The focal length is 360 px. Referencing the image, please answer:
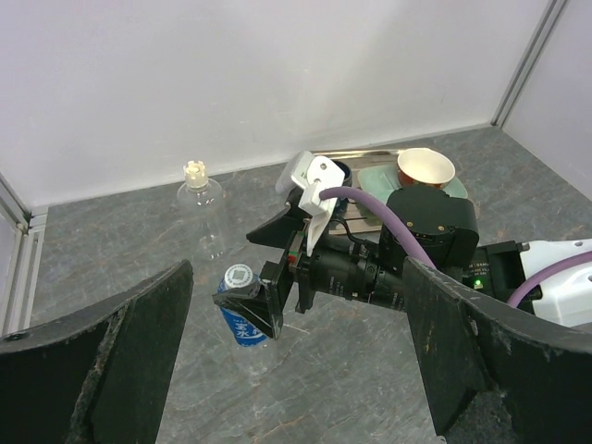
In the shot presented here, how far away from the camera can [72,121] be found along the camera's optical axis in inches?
25.38

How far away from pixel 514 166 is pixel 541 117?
0.17m

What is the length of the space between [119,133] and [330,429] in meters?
0.62

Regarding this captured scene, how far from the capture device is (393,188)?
76.2cm

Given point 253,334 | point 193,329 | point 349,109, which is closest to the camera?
point 253,334

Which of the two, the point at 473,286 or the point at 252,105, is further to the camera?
the point at 252,105

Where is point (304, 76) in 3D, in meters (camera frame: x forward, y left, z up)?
(0.738, -0.007, 0.301)

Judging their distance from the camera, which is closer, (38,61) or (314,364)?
(314,364)

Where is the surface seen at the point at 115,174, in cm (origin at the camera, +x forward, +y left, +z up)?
(74.4, 38.5, 10.2)

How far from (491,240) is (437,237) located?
518 mm

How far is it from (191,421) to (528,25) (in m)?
1.05

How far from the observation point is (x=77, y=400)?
7.8 centimetres

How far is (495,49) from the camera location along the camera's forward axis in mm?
854

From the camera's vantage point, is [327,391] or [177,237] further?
[177,237]

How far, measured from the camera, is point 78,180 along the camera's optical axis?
0.72m

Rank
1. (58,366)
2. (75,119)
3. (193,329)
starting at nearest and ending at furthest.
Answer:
1. (58,366)
2. (193,329)
3. (75,119)

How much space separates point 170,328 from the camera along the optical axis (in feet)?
0.42

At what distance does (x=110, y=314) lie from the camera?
91mm

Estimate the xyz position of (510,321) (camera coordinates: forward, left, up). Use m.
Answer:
(0.083, -0.048, -0.023)

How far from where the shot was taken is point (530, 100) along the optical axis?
3.026 feet

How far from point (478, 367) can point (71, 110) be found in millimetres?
741

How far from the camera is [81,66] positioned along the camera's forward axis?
0.59m

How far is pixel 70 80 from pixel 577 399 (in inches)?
29.15
